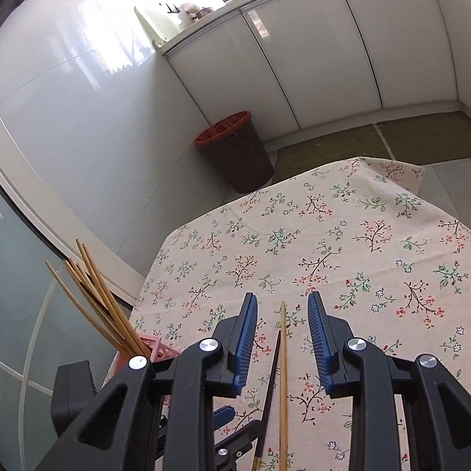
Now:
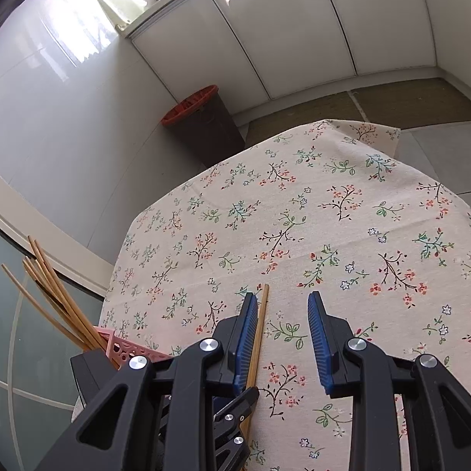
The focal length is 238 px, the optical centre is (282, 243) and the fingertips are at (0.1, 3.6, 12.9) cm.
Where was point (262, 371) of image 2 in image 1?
[297, 381]
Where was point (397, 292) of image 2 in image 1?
[418, 315]
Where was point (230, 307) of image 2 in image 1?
[269, 324]
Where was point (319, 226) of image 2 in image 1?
[353, 256]
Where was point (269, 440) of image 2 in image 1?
[299, 444]
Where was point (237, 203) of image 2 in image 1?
[277, 230]
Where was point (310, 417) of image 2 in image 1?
[340, 422]
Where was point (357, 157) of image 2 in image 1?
[387, 195]
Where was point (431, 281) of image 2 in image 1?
[447, 306]
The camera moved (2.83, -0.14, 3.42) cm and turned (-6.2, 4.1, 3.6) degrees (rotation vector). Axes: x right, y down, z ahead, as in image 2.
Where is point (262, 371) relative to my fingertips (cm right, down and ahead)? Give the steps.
Match in image 1: (297, 381)
Lens distortion: too large to triangulate
Estimated depth ≈ 20.6 cm
Right of the camera ≈ -1.9 cm
Down from the camera ≈ 12.5 cm
Offset = (right, down, depth) − fingertips = (-1.9, 12.5, 20.6) − (0.1, 3.6, 12.9) = (-2.0, 8.9, 7.7) cm
If I closed now, would that point be between the fingertips? no
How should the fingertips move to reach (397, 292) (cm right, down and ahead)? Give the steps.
Match in image 1: (418, 315)
Lens distortion: too large to triangulate
Estimated depth ≈ 19.5 cm
Right of the camera ≈ 10.5 cm
Down from the camera ≈ 4.5 cm
Offset = (right, down, depth) − fingertips = (10.5, 4.5, 19.5) − (0.1, 3.6, 12.9) = (10.4, 0.9, 6.6) cm
If I closed now, would that point be between the fingertips? no
